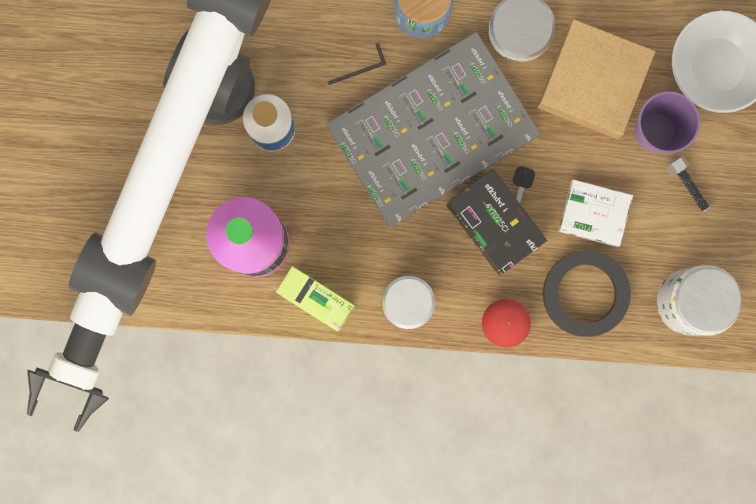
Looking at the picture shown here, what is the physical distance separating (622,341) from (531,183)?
0.777 feet

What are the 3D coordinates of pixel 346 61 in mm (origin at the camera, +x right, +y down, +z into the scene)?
(-41, -250, 2382)

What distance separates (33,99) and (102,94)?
9.1cm

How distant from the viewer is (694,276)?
223.1 cm

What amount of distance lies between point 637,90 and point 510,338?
0.36 meters

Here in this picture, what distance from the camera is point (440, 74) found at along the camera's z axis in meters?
2.36

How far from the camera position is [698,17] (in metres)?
2.35

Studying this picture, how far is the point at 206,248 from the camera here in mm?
2371

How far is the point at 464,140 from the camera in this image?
2.35m

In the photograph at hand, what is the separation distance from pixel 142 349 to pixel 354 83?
1051 mm

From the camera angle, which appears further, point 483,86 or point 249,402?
point 249,402

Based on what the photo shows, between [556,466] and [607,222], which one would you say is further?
[556,466]

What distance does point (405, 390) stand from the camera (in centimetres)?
327.1

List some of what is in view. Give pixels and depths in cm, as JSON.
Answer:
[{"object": "hex key", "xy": [362, 70], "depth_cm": 237.8}, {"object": "bowl", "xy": [717, 61], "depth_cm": 238.0}]

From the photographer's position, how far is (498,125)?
2.35m

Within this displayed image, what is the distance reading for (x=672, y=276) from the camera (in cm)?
232.3

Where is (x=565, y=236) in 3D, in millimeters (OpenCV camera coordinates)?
(244, -20, 2374)
